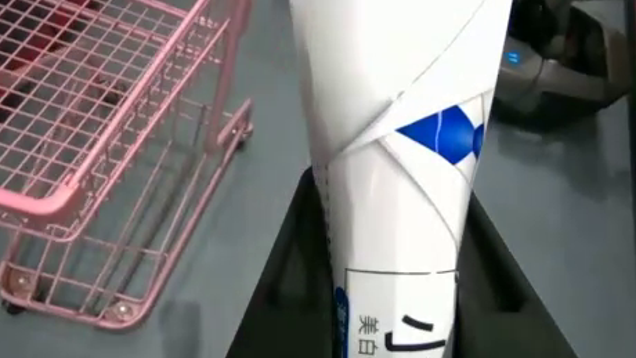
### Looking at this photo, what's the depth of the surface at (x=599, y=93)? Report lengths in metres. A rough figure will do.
1.36 metres.

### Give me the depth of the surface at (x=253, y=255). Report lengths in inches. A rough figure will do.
46 inches.

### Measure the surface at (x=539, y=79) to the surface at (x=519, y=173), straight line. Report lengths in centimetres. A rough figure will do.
31 centimetres.

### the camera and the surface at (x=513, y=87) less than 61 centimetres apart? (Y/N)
N.

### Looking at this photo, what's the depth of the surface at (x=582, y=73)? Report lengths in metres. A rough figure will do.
1.47 metres.

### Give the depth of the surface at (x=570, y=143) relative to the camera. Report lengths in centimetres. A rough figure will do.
155 centimetres.

